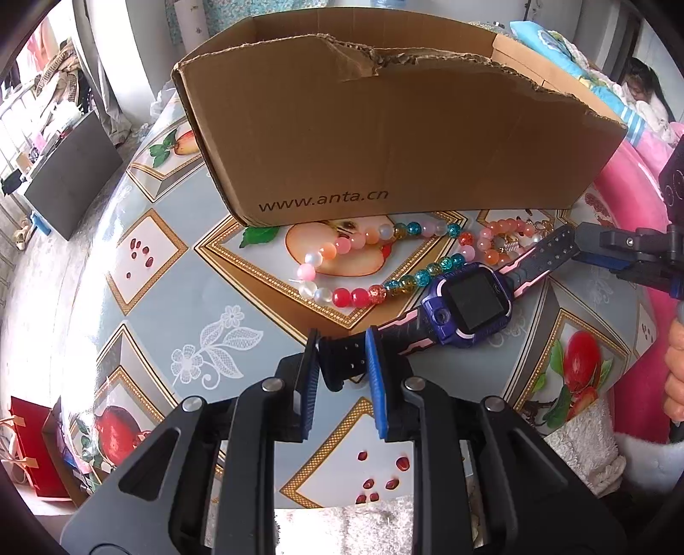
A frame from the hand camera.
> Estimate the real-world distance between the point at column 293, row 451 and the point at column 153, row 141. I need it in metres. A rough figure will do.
0.34 metres
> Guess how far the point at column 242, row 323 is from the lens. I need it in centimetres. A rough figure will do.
13 centimetres
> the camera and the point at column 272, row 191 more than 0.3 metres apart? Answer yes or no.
no
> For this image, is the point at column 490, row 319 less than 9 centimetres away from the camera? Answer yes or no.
no
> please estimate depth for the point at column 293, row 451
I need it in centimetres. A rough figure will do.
10 centimetres
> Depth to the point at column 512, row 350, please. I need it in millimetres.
127 millimetres
